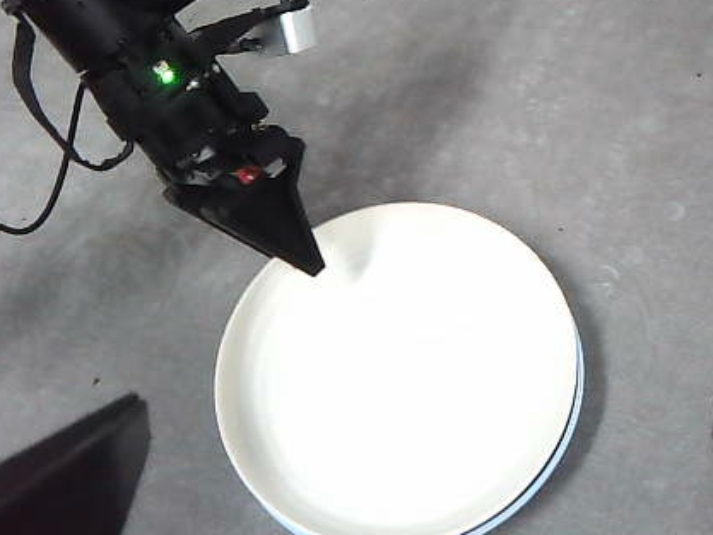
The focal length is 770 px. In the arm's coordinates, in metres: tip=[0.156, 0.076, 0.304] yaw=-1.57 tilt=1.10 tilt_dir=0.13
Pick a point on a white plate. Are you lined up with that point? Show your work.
White plate: pixel (395, 388)
Where the gripper would land if it went straight down: below the picture
Error right in the picture ≈ -0.089 m
Error up in the picture ≈ 0.168 m
Picture right, in the arm's axes = (cos(yaw), sin(yaw)) = (cos(-1.57), sin(-1.57)) = (0.001, -1.000)
Picture up, in the arm's axes = (-sin(yaw), cos(yaw)) = (1.000, 0.001)
Move = error right × picture right + error up × picture up = -0.089 × (0.001, -1.000) + 0.168 × (1.000, 0.001) = (0.168, 0.089) m
New position = tip + move = (0.156, 0.076) + (0.168, 0.089) = (0.324, 0.165) m
Length of the move = √(0.168² + 0.089²) = 0.190 m
Lined up (within 0.02 m)? 0.190 ≥ 0.02, so no
